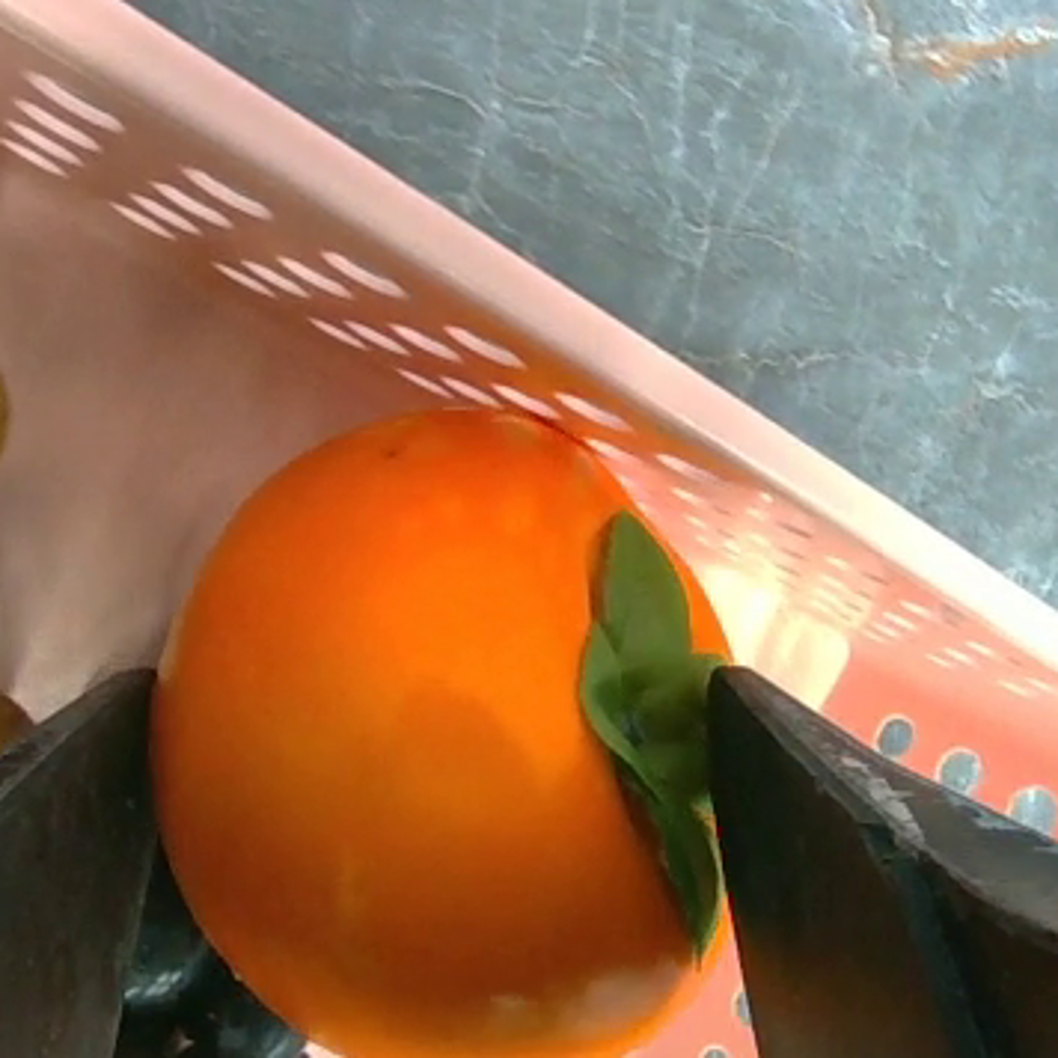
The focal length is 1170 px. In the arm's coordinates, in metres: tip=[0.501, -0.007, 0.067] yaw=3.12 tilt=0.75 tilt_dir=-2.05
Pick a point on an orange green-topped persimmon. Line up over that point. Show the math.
Orange green-topped persimmon: at (402, 780)
Where the gripper would land: (430, 688)
Gap right in the picture ~ -0.014 m
Gap up in the picture ~ 0.001 m
Picture right, in the arm's axes = (cos(yaw), sin(yaw)) = (cos(3.12), sin(3.12)) = (-1.000, 0.022)
Picture up, in the arm's axes = (-sin(yaw), cos(yaw)) = (-0.022, -1.000)
Move = gap right * picture right + gap up * picture up = -0.014 * (-1.000, 0.022) + 0.001 * (-0.022, -1.000) = (0.014, -0.001) m
New position = tip + move = (0.501, -0.007) + (0.014, -0.001) = (0.515, -0.008) m
Length of the move = sqrt(0.014**2 + (-0.001)**2) = 0.014 m
Already lined up (within 0.02 m)? 0.014 < 0.02, so yes
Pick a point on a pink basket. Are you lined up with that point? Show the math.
Pink basket: at (375, 274)
Where the gripper would land: (430, 688)
Gap right in the picture ~ -0.013 m
Gap up in the picture ~ 0.052 m
Picture right, in the arm's axes = (cos(yaw), sin(yaw)) = (cos(3.12), sin(3.12)) = (-1.000, 0.022)
Picture up, in the arm's axes = (-sin(yaw), cos(yaw)) = (-0.022, -1.000)
Move = gap right * picture right + gap up * picture up = -0.013 * (-1.000, 0.022) + 0.052 * (-0.022, -1.000) = (0.012, -0.052) m
New position = tip + move = (0.501, -0.007) + (0.012, -0.052) = (0.513, -0.059) m
Length of the move = sqrt(0.012**2 + (-0.052)**2) = 0.053 m
Lined up (within 0.02 m)? 0.053 >= 0.02, so no
